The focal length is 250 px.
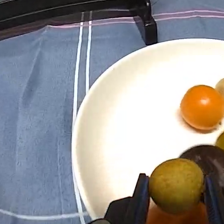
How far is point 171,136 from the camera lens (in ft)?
0.676

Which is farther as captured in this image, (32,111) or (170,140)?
(32,111)

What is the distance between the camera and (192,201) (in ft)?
0.333

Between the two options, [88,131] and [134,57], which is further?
[134,57]

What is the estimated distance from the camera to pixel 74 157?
0.167 meters

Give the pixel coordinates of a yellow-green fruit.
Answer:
(176, 184)

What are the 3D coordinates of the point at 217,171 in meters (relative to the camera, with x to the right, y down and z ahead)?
(0.065, 0.038, 0.141)

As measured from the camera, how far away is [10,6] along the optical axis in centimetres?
31.9

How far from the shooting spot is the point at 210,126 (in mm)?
191

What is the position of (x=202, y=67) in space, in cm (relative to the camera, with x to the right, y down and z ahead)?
(9.5, -4.9, 24.8)

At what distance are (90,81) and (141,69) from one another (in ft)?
0.202

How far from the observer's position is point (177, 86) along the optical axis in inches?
9.43

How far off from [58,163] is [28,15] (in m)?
0.235

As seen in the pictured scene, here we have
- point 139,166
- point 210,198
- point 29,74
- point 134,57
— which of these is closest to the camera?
point 210,198

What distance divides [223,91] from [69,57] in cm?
19.0

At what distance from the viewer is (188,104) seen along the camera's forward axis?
19.3 cm

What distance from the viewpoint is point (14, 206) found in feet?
0.595

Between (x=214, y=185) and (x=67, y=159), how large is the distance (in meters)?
0.134
